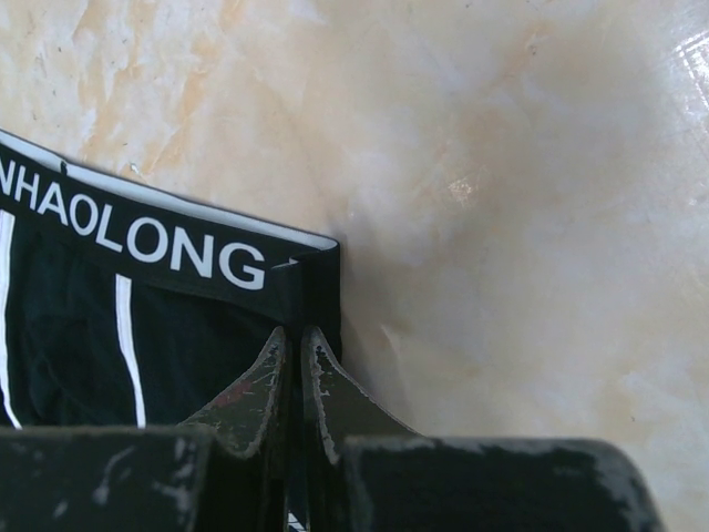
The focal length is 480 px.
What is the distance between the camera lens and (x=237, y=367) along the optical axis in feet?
0.586

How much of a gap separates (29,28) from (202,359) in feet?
0.514

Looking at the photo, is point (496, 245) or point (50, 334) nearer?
point (496, 245)

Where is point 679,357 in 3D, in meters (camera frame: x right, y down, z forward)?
(0.080, 0.023, 0.124)

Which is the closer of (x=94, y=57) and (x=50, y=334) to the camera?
(x=94, y=57)

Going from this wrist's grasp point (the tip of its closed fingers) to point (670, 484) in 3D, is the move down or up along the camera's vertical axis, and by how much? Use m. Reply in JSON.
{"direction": "down", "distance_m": 0.037}

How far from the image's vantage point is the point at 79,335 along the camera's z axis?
219 mm

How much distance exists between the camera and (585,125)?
0.119 meters

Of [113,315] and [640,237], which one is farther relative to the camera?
[113,315]

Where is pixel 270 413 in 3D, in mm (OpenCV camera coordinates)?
(-14, 25, 80)

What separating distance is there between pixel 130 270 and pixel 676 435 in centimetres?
18.8

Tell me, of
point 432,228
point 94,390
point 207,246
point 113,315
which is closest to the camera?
point 432,228

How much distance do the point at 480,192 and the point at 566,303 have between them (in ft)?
0.122

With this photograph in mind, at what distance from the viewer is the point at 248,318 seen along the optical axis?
175 millimetres

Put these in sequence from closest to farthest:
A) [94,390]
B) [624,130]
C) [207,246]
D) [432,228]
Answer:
1. [624,130]
2. [432,228]
3. [207,246]
4. [94,390]

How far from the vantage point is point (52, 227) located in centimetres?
20.6

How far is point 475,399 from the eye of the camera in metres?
0.150

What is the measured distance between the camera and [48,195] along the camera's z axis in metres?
0.203

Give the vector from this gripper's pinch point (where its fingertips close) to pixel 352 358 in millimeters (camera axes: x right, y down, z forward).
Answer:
(16, 10, 17)

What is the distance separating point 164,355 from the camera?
7.52 inches

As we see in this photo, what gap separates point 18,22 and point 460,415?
234mm

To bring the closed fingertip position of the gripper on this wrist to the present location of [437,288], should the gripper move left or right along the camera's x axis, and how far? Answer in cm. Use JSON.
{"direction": "right", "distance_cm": 4.1}

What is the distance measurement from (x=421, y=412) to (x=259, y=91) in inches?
4.60

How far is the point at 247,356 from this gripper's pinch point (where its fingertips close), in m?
0.039

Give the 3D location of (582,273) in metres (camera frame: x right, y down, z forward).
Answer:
(0.058, 0.002, 0.128)

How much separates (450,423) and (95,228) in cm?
15.8

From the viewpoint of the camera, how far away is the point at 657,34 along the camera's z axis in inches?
4.31
